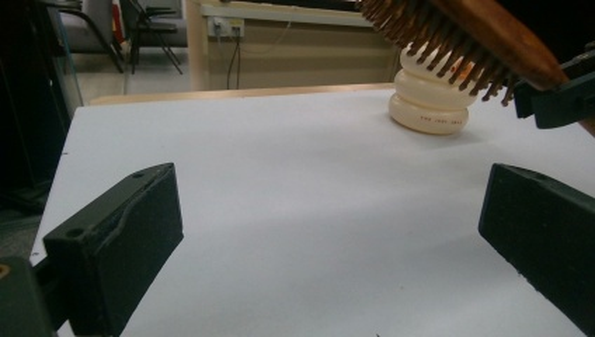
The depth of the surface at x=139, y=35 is 304.8 centimeters.
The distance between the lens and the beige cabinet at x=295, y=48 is 163.6 centimeters.
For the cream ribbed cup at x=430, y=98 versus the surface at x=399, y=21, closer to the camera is the surface at x=399, y=21.
